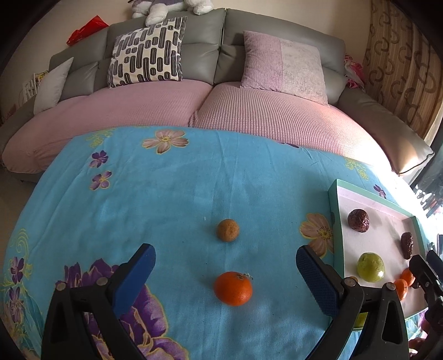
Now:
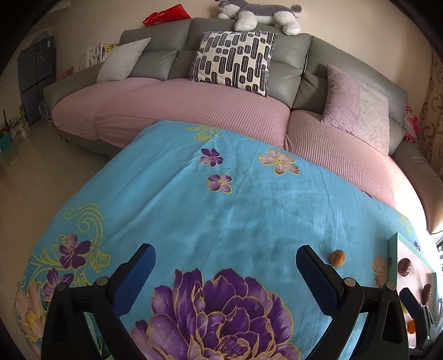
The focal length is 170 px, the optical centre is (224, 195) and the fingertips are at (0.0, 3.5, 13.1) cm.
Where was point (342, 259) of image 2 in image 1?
[229, 230]
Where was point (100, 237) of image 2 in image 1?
[27, 252]
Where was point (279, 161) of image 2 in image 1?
[165, 140]
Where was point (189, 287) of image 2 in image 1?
[73, 279]
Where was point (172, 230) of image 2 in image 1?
[64, 233]
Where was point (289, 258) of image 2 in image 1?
[159, 240]
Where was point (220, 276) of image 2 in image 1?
[94, 267]
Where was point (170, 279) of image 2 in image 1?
[63, 274]
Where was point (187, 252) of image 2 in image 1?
[73, 249]
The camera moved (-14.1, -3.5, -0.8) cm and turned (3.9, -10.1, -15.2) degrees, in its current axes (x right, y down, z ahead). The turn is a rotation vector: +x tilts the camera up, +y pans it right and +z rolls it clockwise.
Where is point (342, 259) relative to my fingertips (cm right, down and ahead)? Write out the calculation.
Match in image 1: (229, 230)
Lens distortion: too large to triangulate
Depth ≈ 18.4 cm
Right of the camera ≈ 16.5 cm
Down from the camera ≈ 8.9 cm
Offset = (right, down, depth) - fingertips = (16.5, 8.9, 18.4) - (0.0, 3.5, 13.1) = (16.5, 5.4, 5.3) cm
Would the fingertips close on that exact spot? no
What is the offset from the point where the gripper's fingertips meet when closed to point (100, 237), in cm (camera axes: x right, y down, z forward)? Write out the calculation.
Match in image 1: (27, 252)
Lens distortion: too large to triangulate
Depth ≈ 16.7 cm
Right of the camera ≈ -15.5 cm
Down from the camera ≈ 5.2 cm
Offset = (right, down, depth) - fingertips = (-15.5, 5.2, 16.7) - (0.0, 3.5, 13.1) = (-15.5, 1.7, 3.6) cm
Would the fingertips close on that exact spot? no
